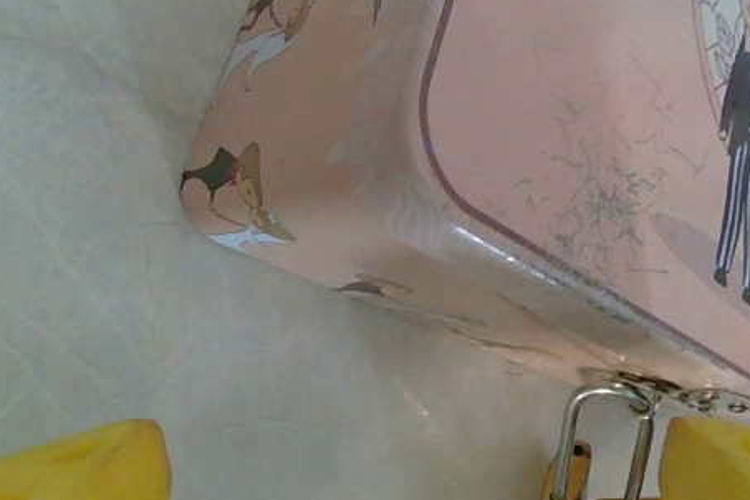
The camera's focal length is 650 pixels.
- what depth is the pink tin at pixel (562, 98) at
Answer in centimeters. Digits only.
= 11.0
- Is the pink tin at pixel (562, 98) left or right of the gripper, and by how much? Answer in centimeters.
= 2.5 right
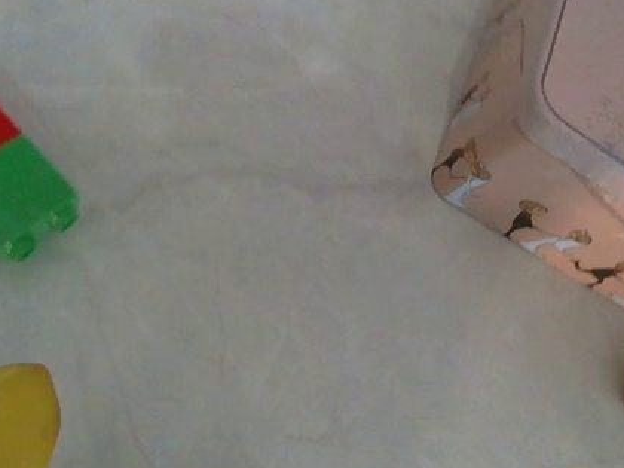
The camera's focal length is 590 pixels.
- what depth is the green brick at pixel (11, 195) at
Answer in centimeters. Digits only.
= 18.8
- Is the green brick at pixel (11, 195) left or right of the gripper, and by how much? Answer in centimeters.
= 10.9 left
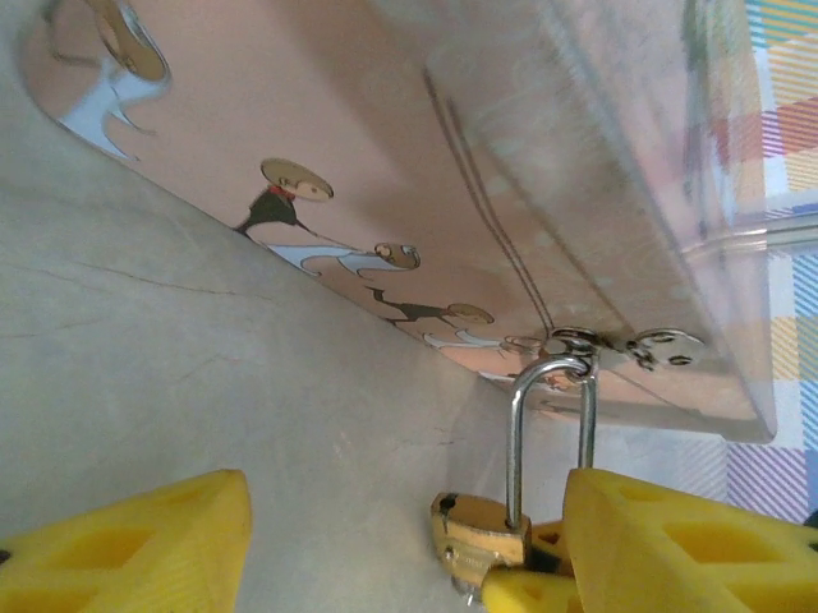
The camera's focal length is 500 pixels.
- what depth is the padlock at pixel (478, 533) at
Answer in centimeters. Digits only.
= 14.6
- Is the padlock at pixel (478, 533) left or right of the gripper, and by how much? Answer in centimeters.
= 2.2 right
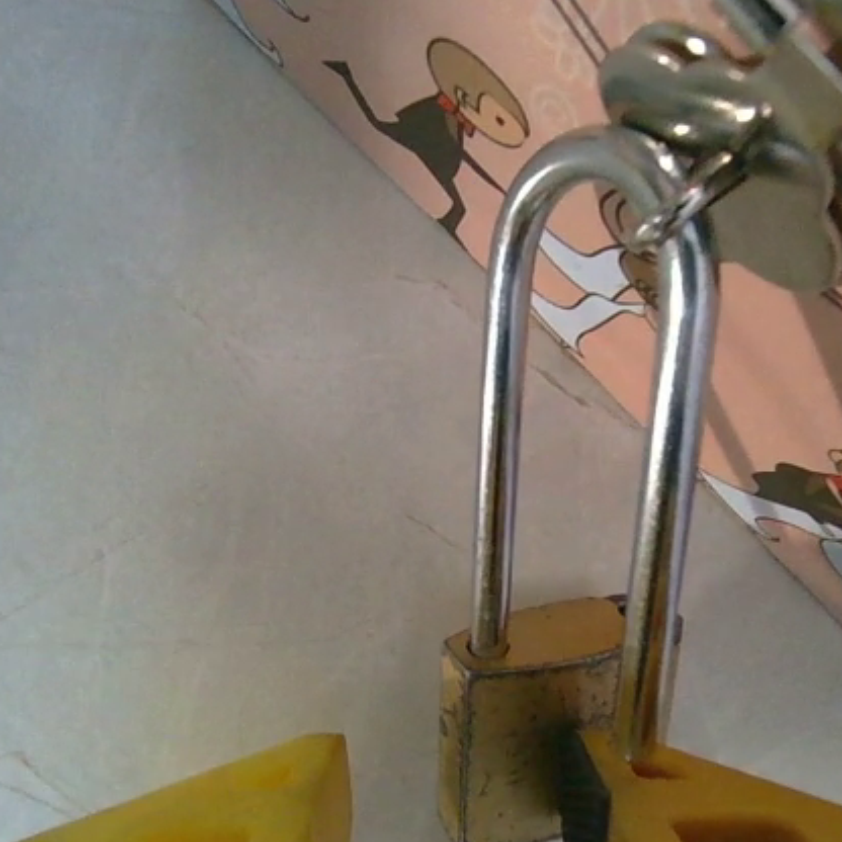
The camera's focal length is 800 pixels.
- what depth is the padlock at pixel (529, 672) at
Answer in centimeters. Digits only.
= 8.6
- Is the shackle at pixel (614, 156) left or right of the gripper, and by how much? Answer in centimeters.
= 1.0 right
